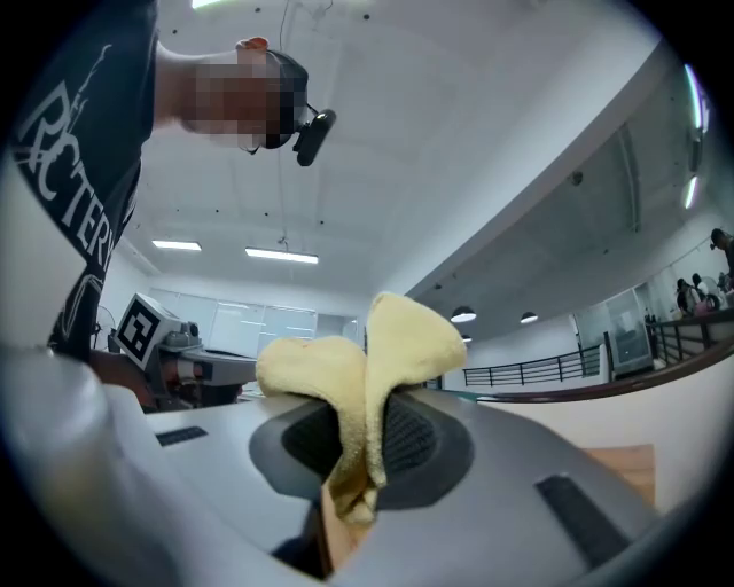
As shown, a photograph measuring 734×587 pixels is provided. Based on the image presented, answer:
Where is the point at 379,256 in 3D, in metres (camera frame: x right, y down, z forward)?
(0.203, -0.734, 3.393)

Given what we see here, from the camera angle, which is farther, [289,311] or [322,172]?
[289,311]

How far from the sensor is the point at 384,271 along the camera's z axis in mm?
3062

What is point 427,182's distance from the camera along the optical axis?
187.0cm

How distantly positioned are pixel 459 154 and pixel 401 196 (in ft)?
4.368

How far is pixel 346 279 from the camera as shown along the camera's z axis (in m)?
3.888

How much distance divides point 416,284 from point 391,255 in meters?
0.985

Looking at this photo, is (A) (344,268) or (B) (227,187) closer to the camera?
(B) (227,187)

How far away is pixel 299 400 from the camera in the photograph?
0.247 ft

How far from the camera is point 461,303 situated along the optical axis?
5058 mm

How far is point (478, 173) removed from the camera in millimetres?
1120

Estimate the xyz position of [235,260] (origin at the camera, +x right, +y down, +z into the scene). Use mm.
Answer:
(-2919, -708, 3222)

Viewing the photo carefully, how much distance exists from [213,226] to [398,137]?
3.773m

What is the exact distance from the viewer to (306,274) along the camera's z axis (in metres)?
3.633

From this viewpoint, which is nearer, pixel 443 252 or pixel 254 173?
pixel 443 252

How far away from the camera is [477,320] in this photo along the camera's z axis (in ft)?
18.298

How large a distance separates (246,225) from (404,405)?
12.940ft

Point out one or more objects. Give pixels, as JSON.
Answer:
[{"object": "cloth", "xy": [400, 339]}]
